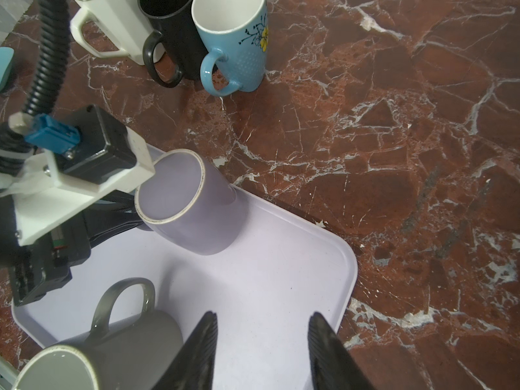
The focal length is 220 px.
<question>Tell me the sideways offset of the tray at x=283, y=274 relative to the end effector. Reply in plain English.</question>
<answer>I need to move sideways to line up with the tray, and the move is 1.2 inches right.</answer>
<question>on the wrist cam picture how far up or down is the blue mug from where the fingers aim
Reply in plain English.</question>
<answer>The up/down move of the end effector in its own frame that lines it up with the blue mug is 4.7 inches up.</answer>
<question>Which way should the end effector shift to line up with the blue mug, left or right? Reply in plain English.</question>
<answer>In this image, the blue mug sits on the gripper's left.</answer>
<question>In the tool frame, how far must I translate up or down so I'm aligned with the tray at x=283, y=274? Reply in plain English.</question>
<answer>The up/down offset of the tray at x=283, y=274 from the tool axis, in the end effector's frame, is 4.1 inches down.</answer>
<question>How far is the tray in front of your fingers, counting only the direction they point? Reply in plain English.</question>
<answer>Along where the gripper points, the separation between its tips and the tray is 5.1 inches.</answer>
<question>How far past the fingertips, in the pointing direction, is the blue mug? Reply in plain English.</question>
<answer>The forward offset of the blue mug from the gripper's fingertips along the gripper's axis is 8.9 inches.</answer>
